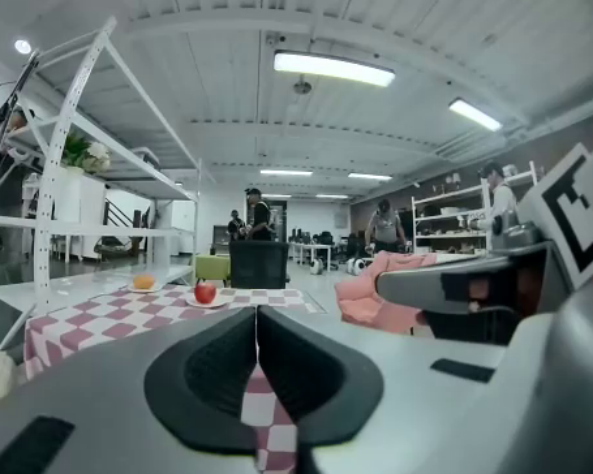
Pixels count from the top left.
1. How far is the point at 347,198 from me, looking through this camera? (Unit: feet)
19.5 feet
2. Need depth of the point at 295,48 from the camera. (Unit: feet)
4.8 feet
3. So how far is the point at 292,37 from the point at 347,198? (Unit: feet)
16.1 feet
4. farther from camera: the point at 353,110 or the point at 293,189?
the point at 293,189
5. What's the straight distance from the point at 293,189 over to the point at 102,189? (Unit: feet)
15.4 feet
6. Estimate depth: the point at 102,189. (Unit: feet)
8.3 feet
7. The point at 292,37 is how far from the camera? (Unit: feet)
4.3 feet
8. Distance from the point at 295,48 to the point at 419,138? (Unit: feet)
10.1 feet
